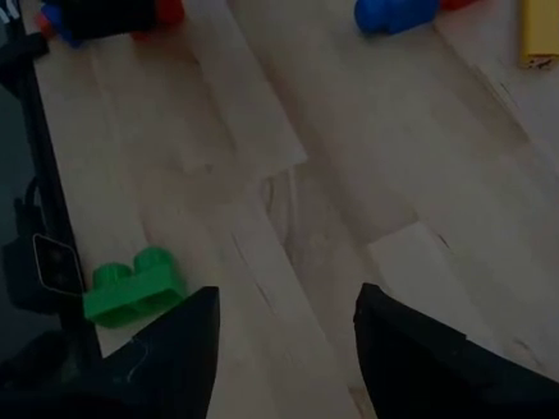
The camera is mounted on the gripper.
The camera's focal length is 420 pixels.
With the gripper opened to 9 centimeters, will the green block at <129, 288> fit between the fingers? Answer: yes
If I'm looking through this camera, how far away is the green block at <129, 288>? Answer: 274 millimeters
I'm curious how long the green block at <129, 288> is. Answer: 67 millimeters
